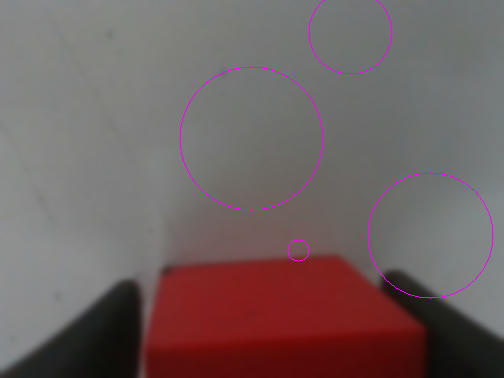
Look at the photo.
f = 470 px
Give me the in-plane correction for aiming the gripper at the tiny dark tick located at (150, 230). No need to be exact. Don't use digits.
thirty millimetres left, fourteen millimetres up
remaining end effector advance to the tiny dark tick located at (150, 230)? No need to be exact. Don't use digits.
eighteen millimetres
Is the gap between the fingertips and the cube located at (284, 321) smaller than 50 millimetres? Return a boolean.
true
